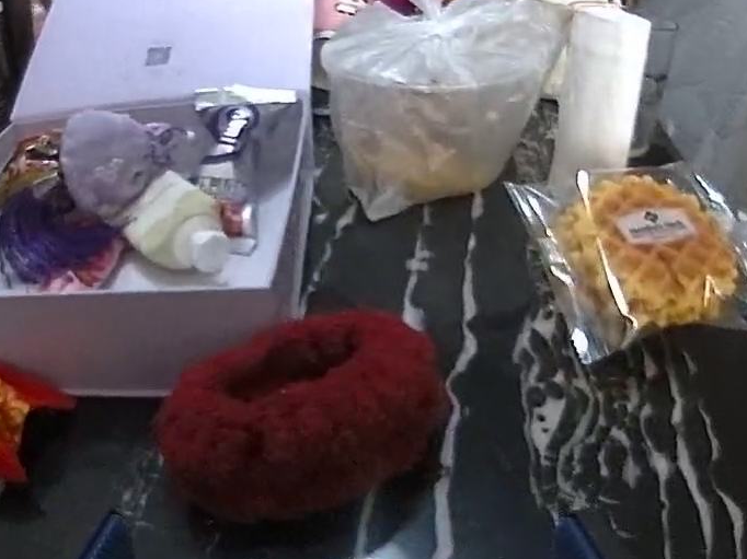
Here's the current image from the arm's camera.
Prompt: Which way would a fan aimed from the dark red scrunchie at the round golden waffle push the air, left or right as seen by the camera?
Response: right

Prompt: Which edge should a side-to-side scan start from, left or right, if the round golden waffle is meant to come ahead of the dark red scrunchie?
Response: right

